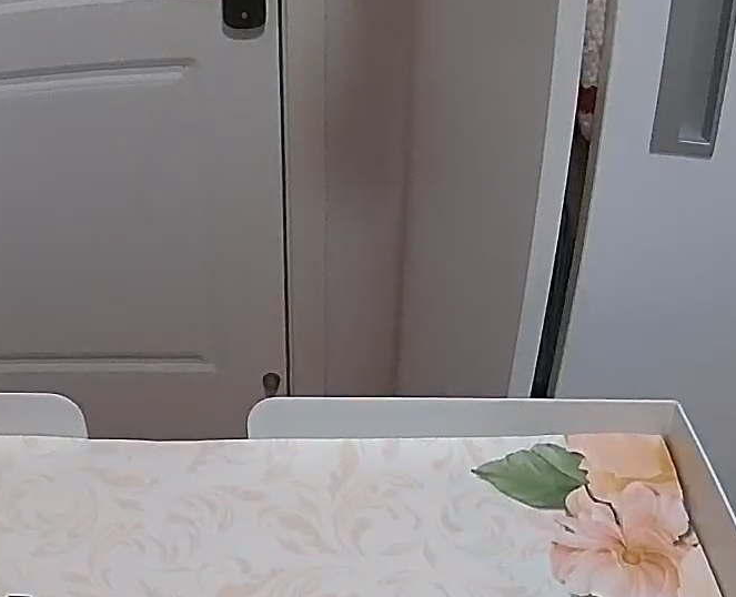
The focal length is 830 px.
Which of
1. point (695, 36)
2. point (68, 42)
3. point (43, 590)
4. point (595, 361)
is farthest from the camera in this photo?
point (68, 42)

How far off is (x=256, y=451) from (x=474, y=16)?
39.7 centimetres

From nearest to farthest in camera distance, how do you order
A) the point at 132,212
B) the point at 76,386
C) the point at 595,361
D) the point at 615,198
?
the point at 615,198, the point at 595,361, the point at 132,212, the point at 76,386

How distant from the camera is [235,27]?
1108 mm

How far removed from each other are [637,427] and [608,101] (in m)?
0.19

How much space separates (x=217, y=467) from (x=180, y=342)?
36.93 inches

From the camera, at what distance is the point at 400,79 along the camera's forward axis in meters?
1.16

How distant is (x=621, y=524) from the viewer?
1.414 feet

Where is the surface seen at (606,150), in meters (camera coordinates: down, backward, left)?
(-0.086, -0.450, -0.135)

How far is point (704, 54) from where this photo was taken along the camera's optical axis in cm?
41.9

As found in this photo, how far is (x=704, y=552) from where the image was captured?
412 mm

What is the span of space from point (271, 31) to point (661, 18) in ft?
2.63

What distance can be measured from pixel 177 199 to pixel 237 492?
0.87 metres

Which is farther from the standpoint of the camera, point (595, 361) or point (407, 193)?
point (407, 193)

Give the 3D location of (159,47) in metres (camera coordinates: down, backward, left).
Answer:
(-0.369, -1.126, 0.290)

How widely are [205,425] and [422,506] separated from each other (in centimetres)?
107.4

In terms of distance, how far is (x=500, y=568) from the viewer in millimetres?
404

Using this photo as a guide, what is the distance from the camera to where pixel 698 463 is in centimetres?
43.4

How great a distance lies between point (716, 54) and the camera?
1.371ft

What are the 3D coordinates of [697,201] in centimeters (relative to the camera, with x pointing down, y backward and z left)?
(-6.3, -46.6, -19.7)

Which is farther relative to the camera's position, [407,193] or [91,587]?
[407,193]

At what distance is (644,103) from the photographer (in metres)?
0.43
